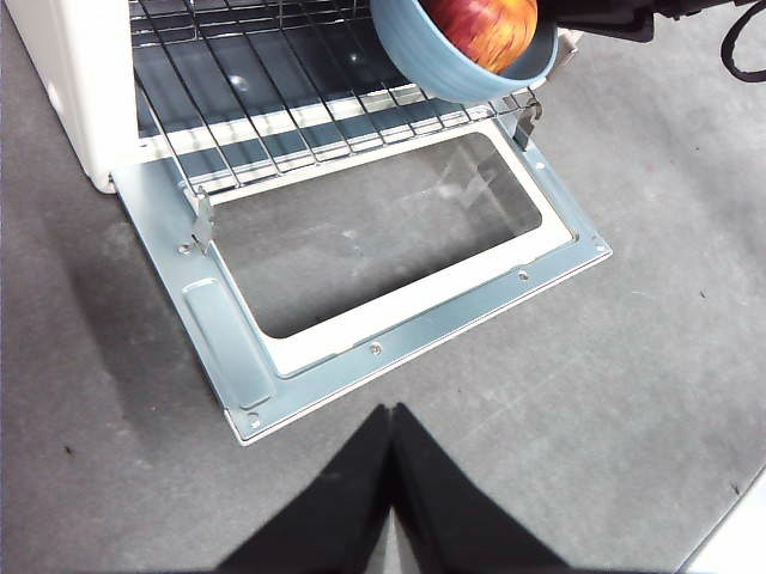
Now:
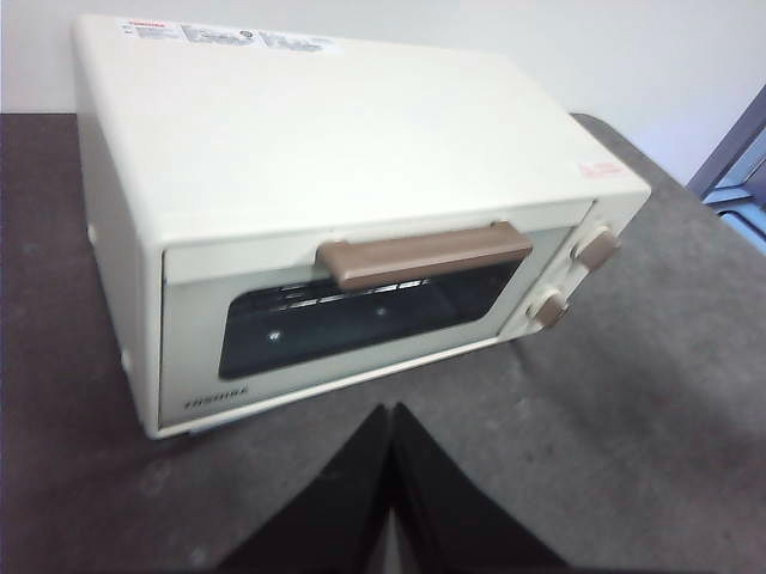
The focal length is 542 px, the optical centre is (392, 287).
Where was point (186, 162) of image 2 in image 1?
out of view
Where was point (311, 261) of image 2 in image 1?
out of view
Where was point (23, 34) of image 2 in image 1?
out of view
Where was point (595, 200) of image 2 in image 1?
out of view
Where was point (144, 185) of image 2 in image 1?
out of view
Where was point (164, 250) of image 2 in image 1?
out of view
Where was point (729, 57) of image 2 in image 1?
out of view
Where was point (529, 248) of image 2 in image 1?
out of view
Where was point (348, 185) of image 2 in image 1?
out of view
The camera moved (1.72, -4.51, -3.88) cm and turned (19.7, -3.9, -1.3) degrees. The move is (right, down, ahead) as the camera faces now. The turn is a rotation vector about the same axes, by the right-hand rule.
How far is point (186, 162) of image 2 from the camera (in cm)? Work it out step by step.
In image 1: out of view, so can't triangulate
Estimated depth ≈ 26.8 cm
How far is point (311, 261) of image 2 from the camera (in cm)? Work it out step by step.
In image 1: out of view, so can't triangulate
Estimated depth ≈ 28.5 cm
